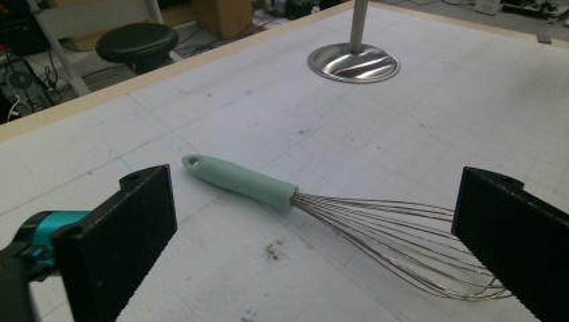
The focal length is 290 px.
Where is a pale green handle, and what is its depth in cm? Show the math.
Position in the image: (242, 181)
Endpoints: (233, 191), (243, 166)
Size in pixels = sqrt((243 - 233)^2 + (191 - 166)^2) = 27 px
Physical size: about 2.5 cm
Distance = focal length * physical size / size in pixels = 290 * 2.5 / 27 = 26.9 cm
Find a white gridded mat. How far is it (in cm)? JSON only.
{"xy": [470, 101], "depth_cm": 39.0}
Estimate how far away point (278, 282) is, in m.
0.213
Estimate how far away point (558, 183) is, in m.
0.279
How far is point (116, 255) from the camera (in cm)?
6.4
